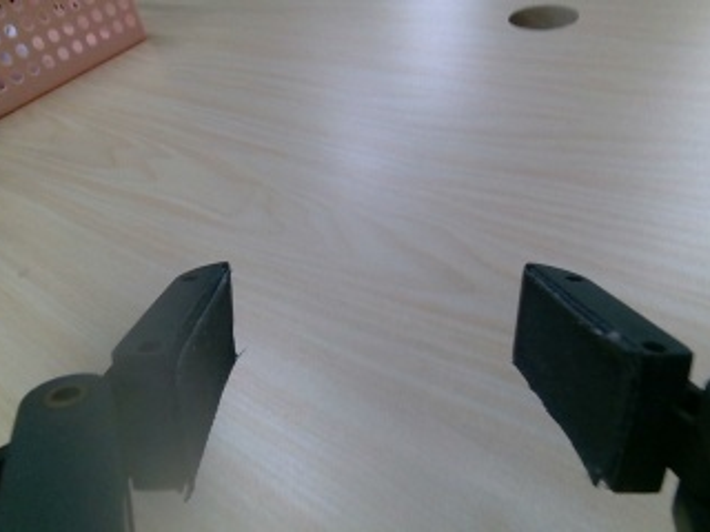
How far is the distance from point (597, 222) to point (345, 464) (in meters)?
0.15

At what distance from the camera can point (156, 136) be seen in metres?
0.32

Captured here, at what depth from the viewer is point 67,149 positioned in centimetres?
32.4

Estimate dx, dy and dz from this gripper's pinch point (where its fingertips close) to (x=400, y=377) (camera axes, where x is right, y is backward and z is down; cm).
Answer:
(1.3, -6.0, 3.1)

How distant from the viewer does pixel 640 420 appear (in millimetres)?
71

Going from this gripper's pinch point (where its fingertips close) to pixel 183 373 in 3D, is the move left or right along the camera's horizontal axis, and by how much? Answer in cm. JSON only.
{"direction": "left", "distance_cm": 2.9}

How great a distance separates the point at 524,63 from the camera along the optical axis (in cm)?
32.1

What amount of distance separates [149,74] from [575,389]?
420 millimetres

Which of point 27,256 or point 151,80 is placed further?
point 151,80

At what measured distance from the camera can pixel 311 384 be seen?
0.572 feet

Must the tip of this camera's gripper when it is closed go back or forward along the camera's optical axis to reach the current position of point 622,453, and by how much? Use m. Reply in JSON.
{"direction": "back", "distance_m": 0.039}

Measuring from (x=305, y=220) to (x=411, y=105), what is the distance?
0.383 ft

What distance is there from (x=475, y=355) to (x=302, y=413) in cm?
6.5

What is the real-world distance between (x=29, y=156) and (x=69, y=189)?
0.237 ft

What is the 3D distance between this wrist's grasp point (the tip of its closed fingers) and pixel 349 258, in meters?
0.10

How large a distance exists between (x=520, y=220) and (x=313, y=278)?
96mm

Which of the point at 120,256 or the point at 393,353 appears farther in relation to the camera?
the point at 120,256

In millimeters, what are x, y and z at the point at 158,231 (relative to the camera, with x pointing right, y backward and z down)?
(-103, -247, -18)

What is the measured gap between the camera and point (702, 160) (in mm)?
232

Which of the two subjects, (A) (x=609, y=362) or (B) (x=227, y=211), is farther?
(B) (x=227, y=211)

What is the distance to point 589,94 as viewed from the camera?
285mm

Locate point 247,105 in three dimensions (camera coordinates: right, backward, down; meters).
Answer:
(-0.075, -0.332, -0.112)

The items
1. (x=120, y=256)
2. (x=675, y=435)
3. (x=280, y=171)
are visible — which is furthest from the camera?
(x=280, y=171)

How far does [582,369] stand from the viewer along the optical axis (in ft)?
0.26

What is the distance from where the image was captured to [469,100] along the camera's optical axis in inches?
11.67

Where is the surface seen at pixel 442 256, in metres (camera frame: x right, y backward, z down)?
(0.037, -0.210, -0.004)

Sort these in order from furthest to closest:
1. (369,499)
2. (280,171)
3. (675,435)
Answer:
(280,171) > (369,499) > (675,435)
